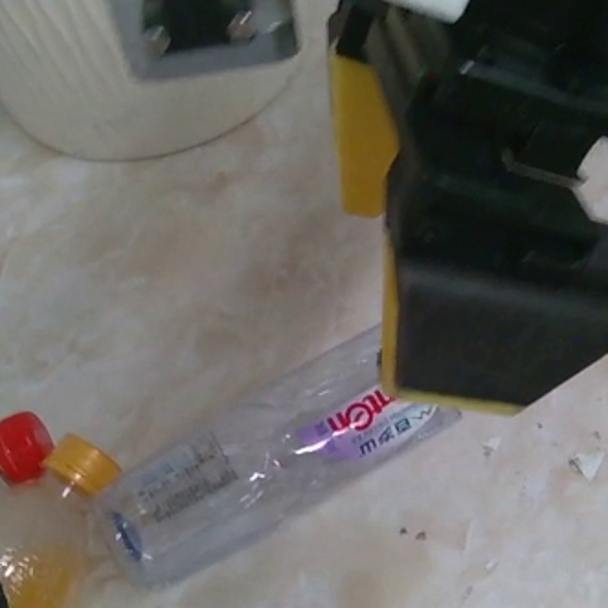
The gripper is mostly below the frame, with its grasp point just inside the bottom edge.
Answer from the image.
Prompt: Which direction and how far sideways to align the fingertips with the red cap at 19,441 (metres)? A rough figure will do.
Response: 0.15 m left, more or less.

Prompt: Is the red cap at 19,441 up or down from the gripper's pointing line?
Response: You'd move down.

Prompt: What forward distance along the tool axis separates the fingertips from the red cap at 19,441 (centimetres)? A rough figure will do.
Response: Roughly 19 cm ahead of the tips.

